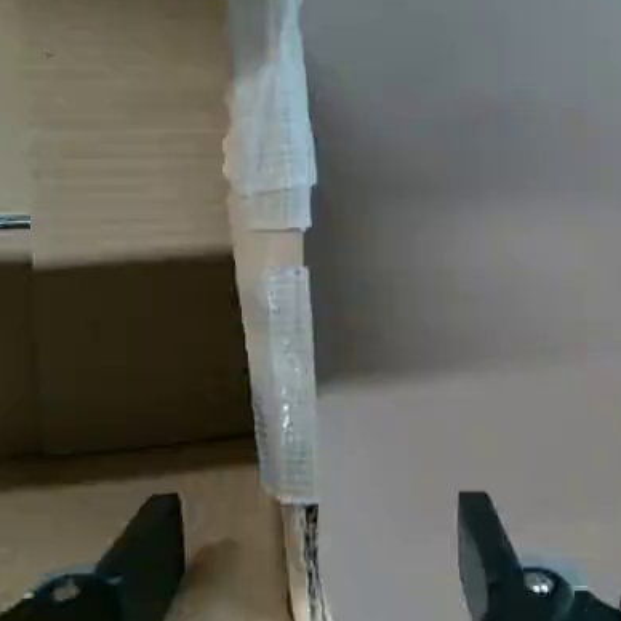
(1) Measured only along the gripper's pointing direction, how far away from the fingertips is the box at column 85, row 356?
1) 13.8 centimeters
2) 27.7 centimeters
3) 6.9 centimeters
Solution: 1)
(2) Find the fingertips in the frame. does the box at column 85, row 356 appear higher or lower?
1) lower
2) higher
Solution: 2)
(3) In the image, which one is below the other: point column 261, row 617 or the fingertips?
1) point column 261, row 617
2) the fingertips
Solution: 1)
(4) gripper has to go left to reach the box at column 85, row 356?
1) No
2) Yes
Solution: 2)
